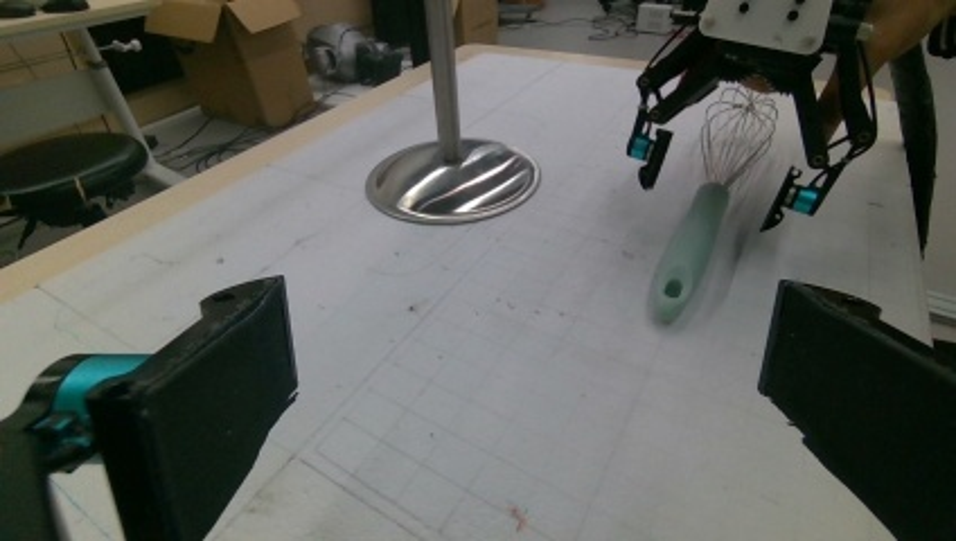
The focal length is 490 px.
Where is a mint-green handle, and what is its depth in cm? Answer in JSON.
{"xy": [686, 258], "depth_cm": 28.6}
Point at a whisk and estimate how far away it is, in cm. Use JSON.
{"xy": [738, 127], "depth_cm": 47.9}
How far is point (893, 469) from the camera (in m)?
0.07
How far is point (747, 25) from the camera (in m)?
0.24
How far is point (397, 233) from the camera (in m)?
0.36
